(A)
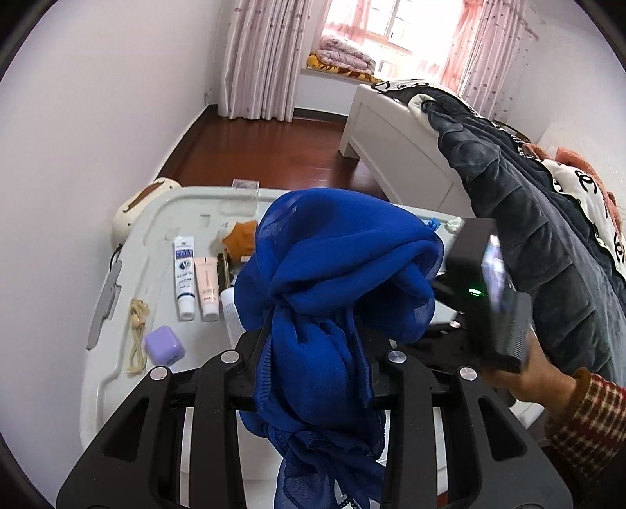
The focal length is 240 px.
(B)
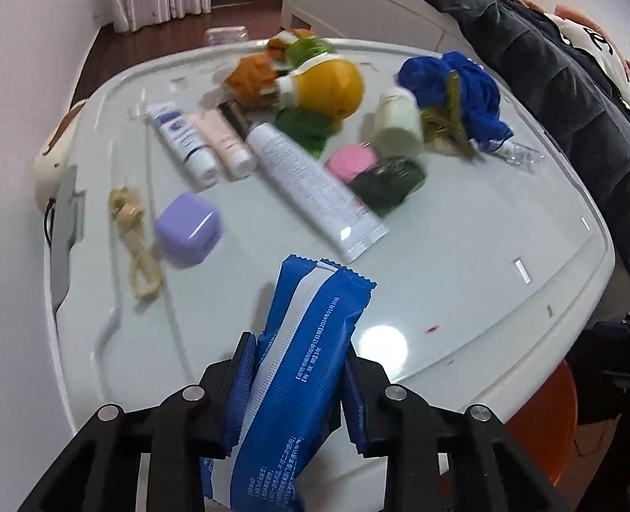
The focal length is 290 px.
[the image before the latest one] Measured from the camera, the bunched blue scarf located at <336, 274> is 8.8 centimeters away.
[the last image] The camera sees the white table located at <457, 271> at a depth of 18.7 centimeters.
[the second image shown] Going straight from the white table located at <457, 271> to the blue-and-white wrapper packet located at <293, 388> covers 14.9 centimeters.
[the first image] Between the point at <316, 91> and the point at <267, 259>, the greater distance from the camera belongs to the point at <316, 91>.
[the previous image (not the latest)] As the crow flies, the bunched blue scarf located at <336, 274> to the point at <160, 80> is 102.6 centimeters.
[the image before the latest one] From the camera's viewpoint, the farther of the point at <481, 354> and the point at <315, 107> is the point at <315, 107>.
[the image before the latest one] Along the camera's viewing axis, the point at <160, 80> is 59.0 centimeters out.
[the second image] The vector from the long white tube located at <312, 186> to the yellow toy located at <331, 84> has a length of 8.6 centimeters.
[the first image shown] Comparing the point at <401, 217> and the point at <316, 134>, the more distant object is the point at <316, 134>.
